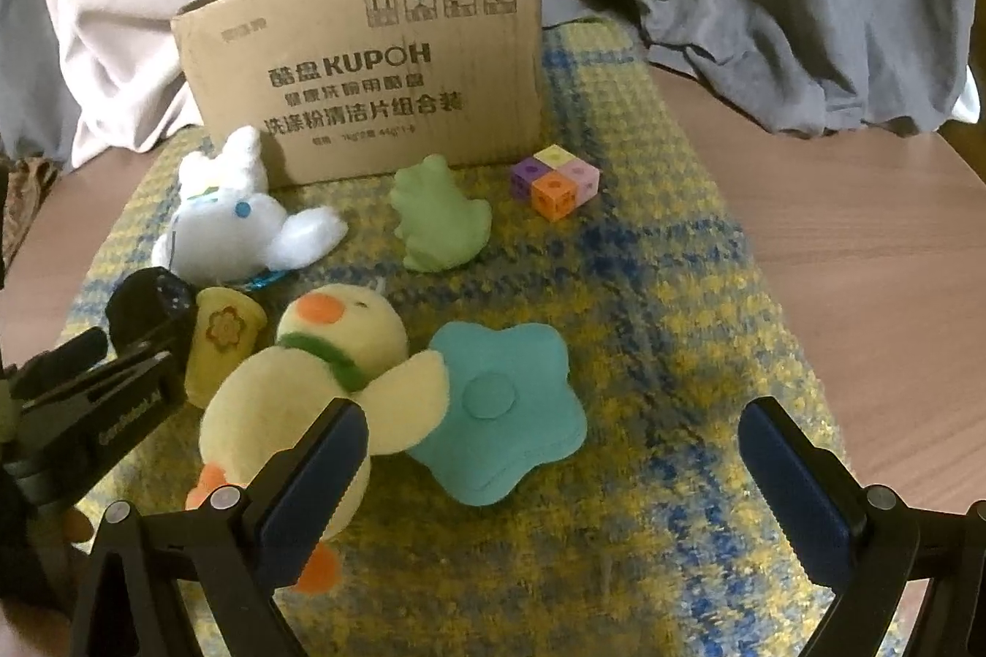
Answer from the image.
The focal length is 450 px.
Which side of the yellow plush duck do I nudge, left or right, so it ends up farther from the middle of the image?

right

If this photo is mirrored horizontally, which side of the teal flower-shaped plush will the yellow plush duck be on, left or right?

right

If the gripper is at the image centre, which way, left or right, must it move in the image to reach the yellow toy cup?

left

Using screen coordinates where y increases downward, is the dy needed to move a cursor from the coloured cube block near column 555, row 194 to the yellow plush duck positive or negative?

positive

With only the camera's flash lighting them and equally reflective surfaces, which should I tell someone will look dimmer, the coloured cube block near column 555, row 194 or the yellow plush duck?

the coloured cube block

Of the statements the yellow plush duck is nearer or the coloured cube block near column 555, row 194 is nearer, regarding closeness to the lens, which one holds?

the yellow plush duck is nearer

